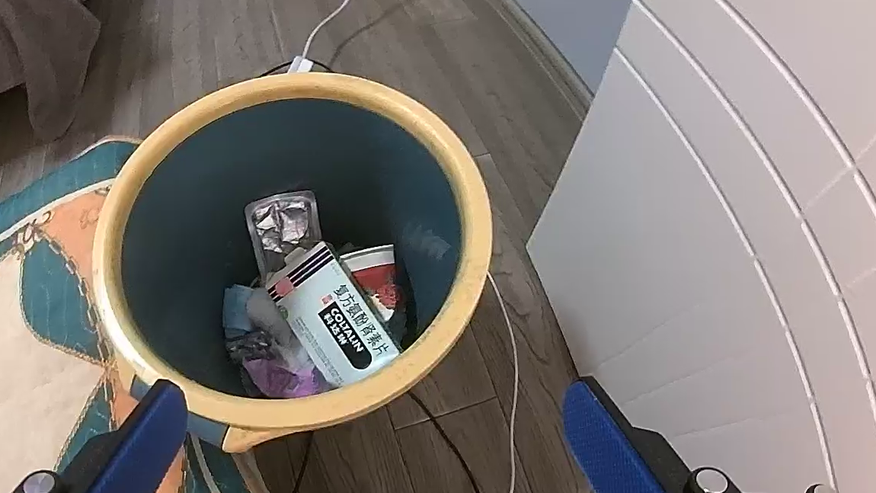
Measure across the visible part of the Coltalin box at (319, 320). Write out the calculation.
Actual size ≈ 7.3 cm
Edges: (295, 336), (362, 294)
Size in pixels = sqrt((362 - 295)^2 + (336 - 294)^2) = 79 px
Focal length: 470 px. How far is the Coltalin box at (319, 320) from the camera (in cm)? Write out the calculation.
Distance from the camera = focal length * actual size / size in pixels = 470 * 7.3 / 79 = 43.4 cm
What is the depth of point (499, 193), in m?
0.60
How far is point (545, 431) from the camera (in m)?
0.46
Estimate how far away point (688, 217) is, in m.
0.25
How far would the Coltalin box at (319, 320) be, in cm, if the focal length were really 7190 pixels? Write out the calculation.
Distance from the camera = focal length * actual size / size in pixels = 7190 * 7.3 / 79 = 664.4 cm
